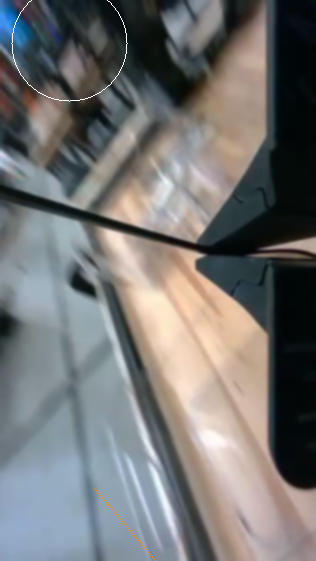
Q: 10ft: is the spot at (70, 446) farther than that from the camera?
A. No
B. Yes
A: A. No
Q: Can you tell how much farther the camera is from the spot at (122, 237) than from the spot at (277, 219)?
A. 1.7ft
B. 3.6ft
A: A. 1.7ft
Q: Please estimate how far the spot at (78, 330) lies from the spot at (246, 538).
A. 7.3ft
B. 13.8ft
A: A. 7.3ft
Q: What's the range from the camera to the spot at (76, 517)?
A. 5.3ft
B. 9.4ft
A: A. 5.3ft
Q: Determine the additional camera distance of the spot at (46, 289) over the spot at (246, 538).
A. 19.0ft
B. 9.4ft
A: B. 9.4ft
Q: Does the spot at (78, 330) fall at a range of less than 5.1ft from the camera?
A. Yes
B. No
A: B. No
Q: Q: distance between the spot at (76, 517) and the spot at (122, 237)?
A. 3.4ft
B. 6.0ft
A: B. 6.0ft
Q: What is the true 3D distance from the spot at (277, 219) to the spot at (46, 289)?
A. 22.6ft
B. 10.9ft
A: B. 10.9ft
